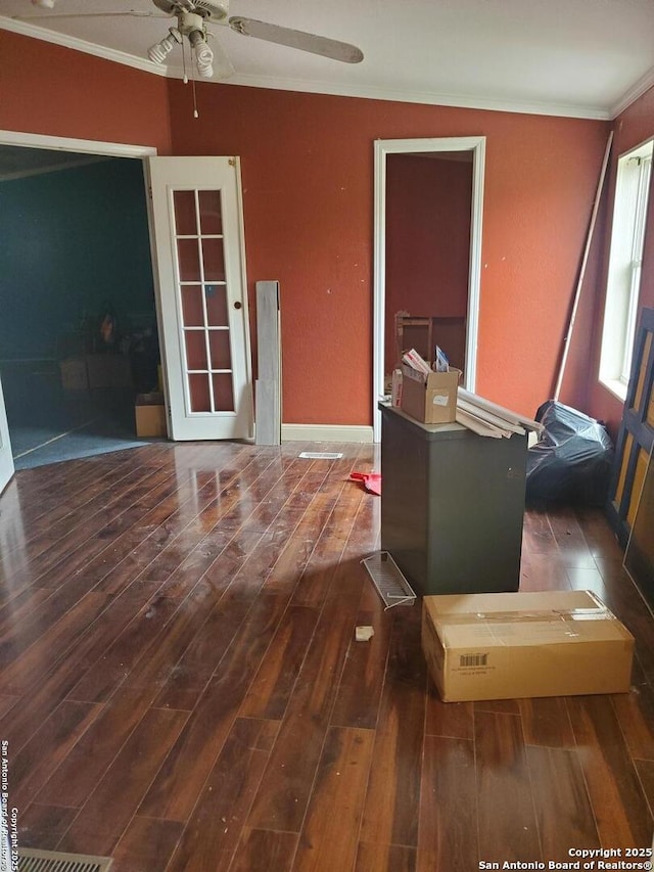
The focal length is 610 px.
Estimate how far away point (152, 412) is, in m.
5.078
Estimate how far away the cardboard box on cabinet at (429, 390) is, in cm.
228.5
